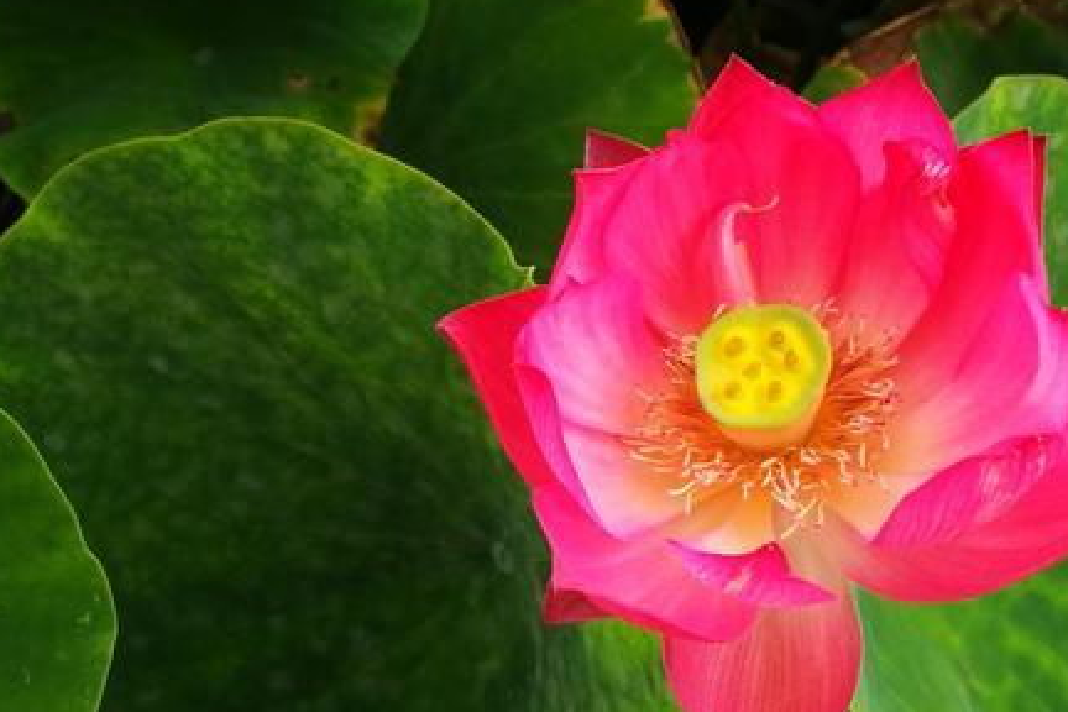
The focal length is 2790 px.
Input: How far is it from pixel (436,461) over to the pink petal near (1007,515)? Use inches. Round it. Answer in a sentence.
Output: The real-world distance between pixel (436,461) and the pink petal near (1007,515) is approximately 6 in.
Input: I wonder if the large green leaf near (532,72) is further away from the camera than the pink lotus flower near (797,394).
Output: yes
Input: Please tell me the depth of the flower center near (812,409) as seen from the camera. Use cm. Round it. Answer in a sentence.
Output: The camera sees the flower center near (812,409) at a depth of 69 cm.
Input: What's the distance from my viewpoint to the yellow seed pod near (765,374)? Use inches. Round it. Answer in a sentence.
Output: The camera sees the yellow seed pod near (765,374) at a depth of 27 in.
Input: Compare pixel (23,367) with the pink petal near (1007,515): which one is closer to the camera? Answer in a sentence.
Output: Comparing how far pixel (23,367) and the pink petal near (1007,515) are from the camera, the nearer is the pink petal near (1007,515).
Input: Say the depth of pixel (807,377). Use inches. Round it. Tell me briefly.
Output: Measured from the camera, pixel (807,377) is 27 in away.
